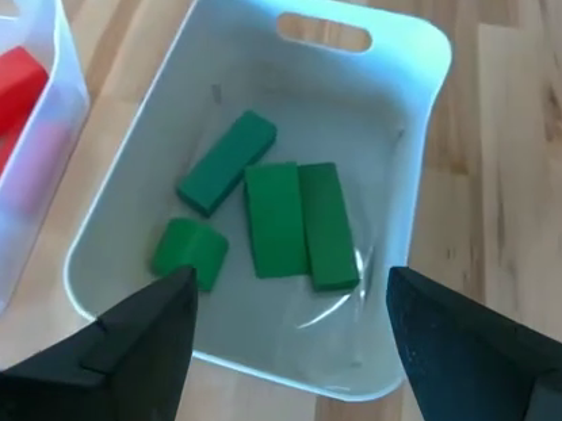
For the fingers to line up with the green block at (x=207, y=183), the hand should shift 4cm to the left.
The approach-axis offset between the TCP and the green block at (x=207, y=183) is 16cm.
